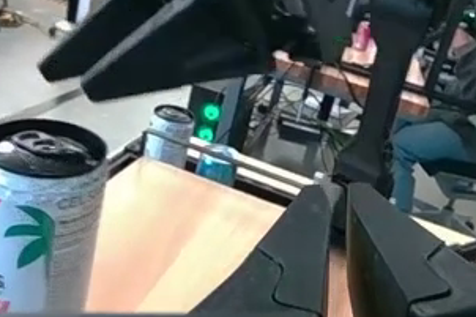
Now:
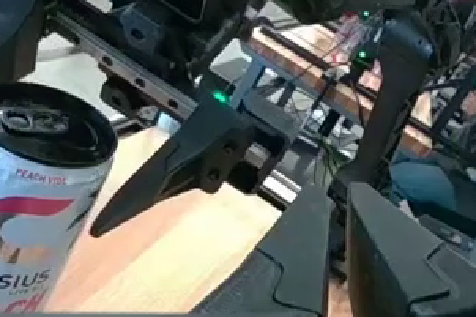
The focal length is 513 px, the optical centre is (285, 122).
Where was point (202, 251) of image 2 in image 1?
[214, 267]
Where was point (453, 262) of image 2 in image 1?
on the gripper
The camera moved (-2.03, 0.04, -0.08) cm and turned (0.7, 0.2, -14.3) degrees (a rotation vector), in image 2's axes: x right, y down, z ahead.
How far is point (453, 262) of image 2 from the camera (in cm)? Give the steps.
Same point in image 1: it moves with the camera, so can't triangulate
Estimated depth ≈ 7.0 cm
